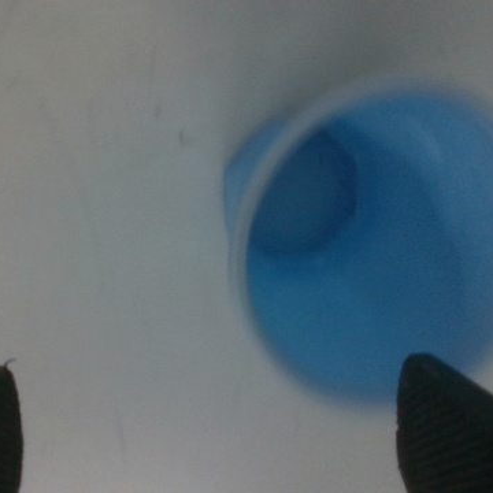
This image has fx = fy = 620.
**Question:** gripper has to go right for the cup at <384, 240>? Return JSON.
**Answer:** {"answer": true}

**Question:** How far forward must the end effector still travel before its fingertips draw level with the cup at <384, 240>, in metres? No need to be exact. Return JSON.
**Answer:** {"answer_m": 0.09}

